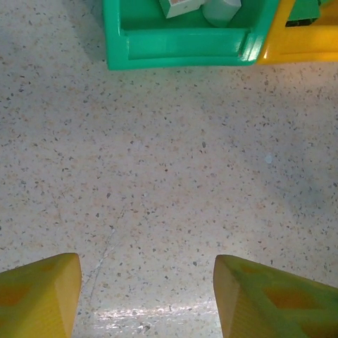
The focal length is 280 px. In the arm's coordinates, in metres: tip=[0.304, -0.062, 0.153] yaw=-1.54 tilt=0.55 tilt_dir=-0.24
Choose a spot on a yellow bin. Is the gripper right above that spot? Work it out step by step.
Yellow bin: at (319, 49)
Where the gripper would land: (120, 218)
Offset right in the image ≈ 0.154 m
Offset up in the image ≈ 0.137 m
Image right, in the arm's axes = (cos(yaw), sin(yaw)) = (cos(-1.54), sin(-1.54)) = (0.031, -1.000)
Image up, in the arm's axes = (-sin(yaw), cos(yaw)) = (1.000, 0.031)
Move = offset right × image right + offset up × image up = 0.154 × (0.031, -1.000) + 0.137 × (1.000, 0.031) = (0.142, -0.150) m
New position = tip + move = (0.304, -0.062) + (0.142, -0.150) = (0.446, -0.212) m
Distance to move = √(0.142² + (-0.150)²) = 0.207 m
Lined up (within 0.02 m)? 0.207 ≥ 0.02, so no
